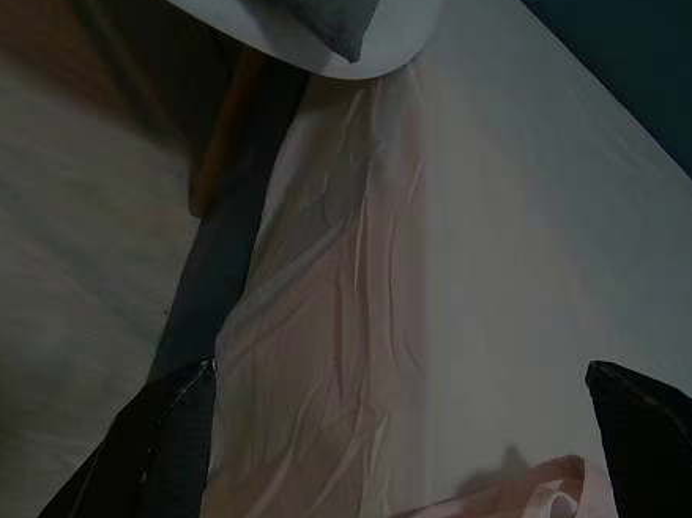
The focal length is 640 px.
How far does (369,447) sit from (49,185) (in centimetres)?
60.0

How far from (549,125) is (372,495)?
22.36 inches

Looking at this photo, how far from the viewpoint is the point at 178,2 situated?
0.52 m

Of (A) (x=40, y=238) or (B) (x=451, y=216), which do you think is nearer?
(B) (x=451, y=216)

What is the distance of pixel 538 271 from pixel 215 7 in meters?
0.38

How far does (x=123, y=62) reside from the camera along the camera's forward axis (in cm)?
93.7

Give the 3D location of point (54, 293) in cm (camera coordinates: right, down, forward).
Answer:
(-34.9, 4.2, 76.7)

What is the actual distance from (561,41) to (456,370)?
0.68 m

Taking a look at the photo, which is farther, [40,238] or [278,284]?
[40,238]

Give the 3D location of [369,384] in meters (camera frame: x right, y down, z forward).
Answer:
(0.019, 0.090, 0.447)

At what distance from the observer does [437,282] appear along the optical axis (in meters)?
0.49

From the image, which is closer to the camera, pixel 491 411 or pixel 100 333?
pixel 491 411

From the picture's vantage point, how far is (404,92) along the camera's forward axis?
61.4cm

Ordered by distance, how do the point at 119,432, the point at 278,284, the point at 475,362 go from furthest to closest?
the point at 278,284, the point at 475,362, the point at 119,432

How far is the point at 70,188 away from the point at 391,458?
0.61 meters

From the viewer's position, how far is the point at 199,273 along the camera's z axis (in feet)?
2.67

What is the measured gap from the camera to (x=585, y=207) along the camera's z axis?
2.554 ft

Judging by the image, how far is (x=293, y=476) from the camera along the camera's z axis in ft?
1.50

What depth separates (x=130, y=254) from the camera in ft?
2.76

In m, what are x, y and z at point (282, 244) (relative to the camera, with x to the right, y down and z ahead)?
(-0.060, -0.014, 0.633)

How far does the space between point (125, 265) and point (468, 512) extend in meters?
0.59

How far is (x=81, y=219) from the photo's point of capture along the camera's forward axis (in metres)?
0.82

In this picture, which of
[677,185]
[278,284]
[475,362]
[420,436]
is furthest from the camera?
[677,185]
